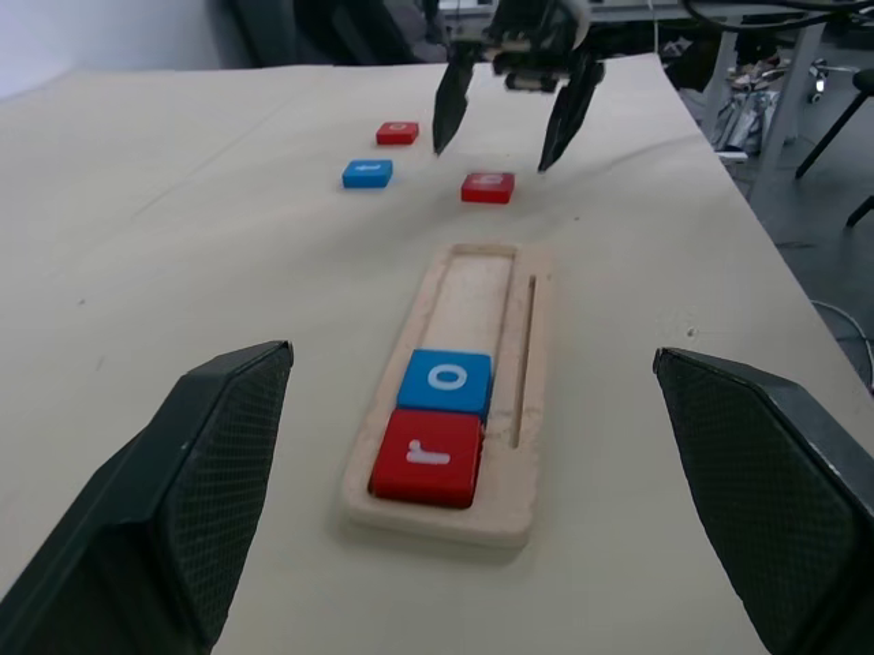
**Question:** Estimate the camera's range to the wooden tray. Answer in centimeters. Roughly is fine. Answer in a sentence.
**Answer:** Measured from the camera, the wooden tray is 24 centimeters away.

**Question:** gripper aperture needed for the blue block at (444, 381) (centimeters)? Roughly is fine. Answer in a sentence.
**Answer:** The blue block at (444, 381) measures 3 centimeters across.

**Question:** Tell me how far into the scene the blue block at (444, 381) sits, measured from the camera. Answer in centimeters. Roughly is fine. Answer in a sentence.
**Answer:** Seen from the camera, the blue block at (444, 381) lies at a depth of 18 centimeters.

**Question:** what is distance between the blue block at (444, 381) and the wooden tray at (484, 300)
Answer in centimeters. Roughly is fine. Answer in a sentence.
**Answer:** A string stretched from the blue block at (444, 381) to the wooden tray at (484, 300) would measure 6 centimeters.

